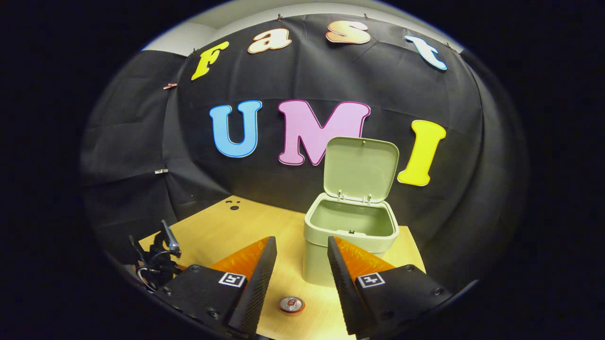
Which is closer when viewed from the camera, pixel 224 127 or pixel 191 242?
pixel 191 242

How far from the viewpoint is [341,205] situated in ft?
1.40

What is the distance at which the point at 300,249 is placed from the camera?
514mm

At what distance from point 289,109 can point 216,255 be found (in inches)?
26.72

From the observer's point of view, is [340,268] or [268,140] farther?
[268,140]

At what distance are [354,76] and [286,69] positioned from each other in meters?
0.27

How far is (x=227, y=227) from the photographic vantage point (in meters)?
0.60

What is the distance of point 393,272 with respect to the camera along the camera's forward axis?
0.06 meters

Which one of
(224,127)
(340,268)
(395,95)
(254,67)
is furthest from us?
(224,127)

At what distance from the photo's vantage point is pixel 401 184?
1.689ft

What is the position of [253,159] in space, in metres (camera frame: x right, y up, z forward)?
(-0.228, 0.086, 0.682)

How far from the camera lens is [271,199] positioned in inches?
31.95

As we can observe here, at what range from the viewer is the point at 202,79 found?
0.53m

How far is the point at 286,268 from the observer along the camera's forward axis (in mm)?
414

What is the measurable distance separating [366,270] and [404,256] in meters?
0.58

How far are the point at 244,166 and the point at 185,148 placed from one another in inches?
18.22

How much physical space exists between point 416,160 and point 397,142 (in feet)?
0.37

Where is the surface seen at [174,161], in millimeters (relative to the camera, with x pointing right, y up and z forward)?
(-826, 102, 711)

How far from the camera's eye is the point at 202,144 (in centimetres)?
70.7

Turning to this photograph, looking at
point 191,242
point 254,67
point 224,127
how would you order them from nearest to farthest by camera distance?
1. point 191,242
2. point 254,67
3. point 224,127

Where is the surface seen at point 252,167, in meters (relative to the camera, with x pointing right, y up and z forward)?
(-0.245, 0.043, 0.712)

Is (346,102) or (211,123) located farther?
(211,123)

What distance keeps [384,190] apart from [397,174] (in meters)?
0.20
